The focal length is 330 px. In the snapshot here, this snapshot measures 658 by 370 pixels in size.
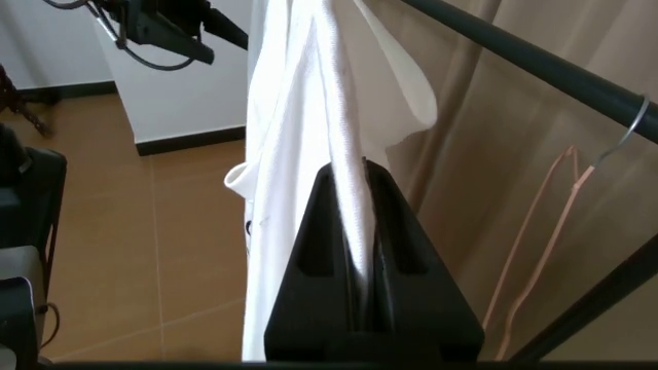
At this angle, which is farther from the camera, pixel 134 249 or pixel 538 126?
pixel 134 249

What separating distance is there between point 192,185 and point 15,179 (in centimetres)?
121.2

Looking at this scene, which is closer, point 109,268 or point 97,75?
point 109,268

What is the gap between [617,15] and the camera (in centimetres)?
37.7

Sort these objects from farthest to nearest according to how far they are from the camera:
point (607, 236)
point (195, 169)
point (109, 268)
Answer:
point (195, 169), point (109, 268), point (607, 236)

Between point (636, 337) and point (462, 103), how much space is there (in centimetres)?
47.2

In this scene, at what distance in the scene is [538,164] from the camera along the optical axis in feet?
1.796

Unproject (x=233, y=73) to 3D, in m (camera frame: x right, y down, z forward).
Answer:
(-0.487, -0.583, 1.730)

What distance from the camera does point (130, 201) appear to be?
5.059ft

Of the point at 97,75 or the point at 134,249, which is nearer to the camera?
the point at 134,249

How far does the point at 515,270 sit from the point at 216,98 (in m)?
1.615

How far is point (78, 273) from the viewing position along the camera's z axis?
4.168ft

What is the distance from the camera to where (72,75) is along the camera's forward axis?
77.03 inches

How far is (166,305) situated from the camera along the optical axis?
3.995 ft

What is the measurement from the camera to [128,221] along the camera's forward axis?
4.797ft

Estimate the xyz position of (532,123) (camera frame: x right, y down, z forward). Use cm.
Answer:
(33.7, -9.8, 53.1)

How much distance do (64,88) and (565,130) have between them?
2.511m

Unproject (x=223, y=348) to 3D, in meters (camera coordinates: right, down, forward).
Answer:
(-0.358, 0.577, 1.136)

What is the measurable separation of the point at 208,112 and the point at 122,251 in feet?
2.737

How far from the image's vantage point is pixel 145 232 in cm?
143.4

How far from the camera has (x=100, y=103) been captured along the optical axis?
2049mm

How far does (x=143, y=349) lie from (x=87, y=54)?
1.740m

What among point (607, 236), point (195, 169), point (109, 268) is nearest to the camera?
point (607, 236)
